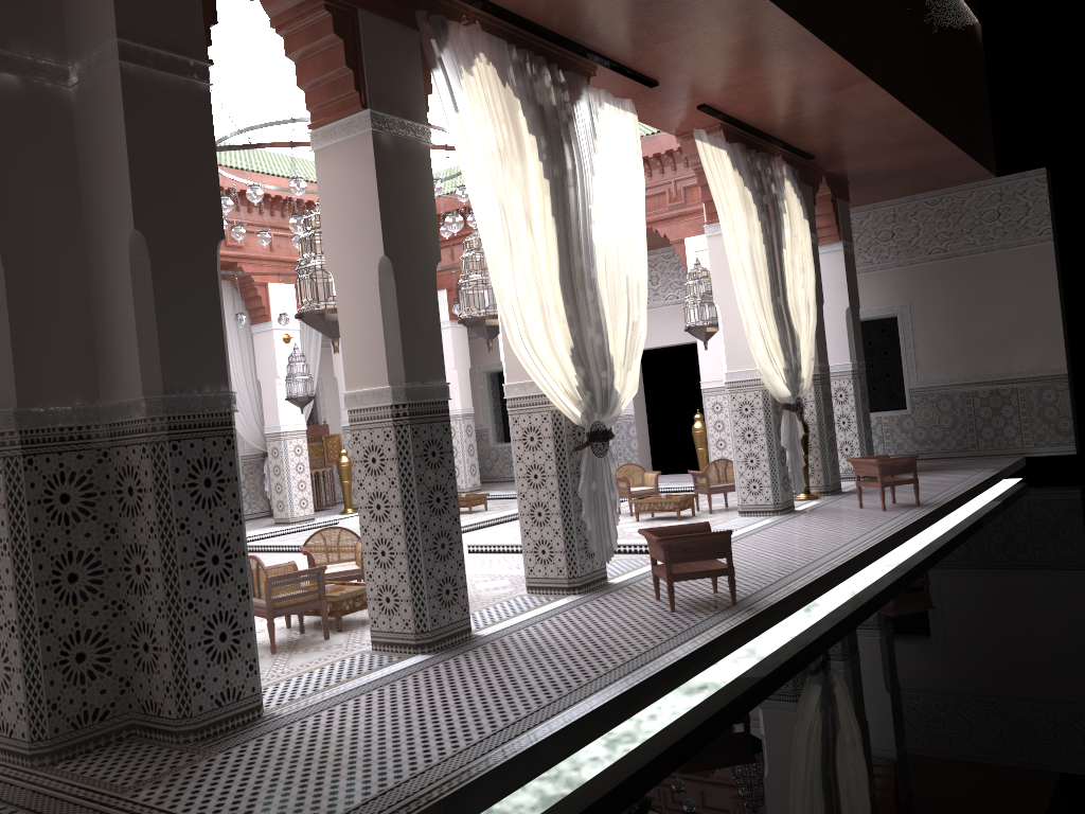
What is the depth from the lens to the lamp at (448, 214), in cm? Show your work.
Edge pixels: (441, 183), (446, 239)
True size across the line of sight ~ 34.4 cm
Size in pixels = sqrt((446 - 441)**2 + (239 - 183)**2) = 56 px
Focal length ~ 940 px
Distance = focal length * true size / size in pixels = 940 * 34.4 / 56 = 577.4 cm
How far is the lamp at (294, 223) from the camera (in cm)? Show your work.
Edge pixels: (295, 197), (295, 248)
True size across the line of sight ~ 30.6 cm
Size in pixels = 248 - 197 = 51 px
Distance = focal length * true size / size in pixels = 940 * 30.6 / 51 = 564.0 cm
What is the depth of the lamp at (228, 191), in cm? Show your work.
Edge pixels: (218, 143), (223, 213)
True size across the line of sight ~ 34.2 cm
Size in pixels = sqrt((223 - 218)**2 + (213 - 143)**2) = 70 px
Distance = focal length * true size / size in pixels = 940 * 34.2 / 70 = 459.3 cm
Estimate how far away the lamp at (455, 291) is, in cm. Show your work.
Edge pixels: (455, 265), (455, 316)
True size across the line of sight ~ 36.0 cm
Size in pixels = 316 - 265 = 51 px
Distance = focal length * true size / size in pixels = 940 * 36.0 / 51 = 663.5 cm
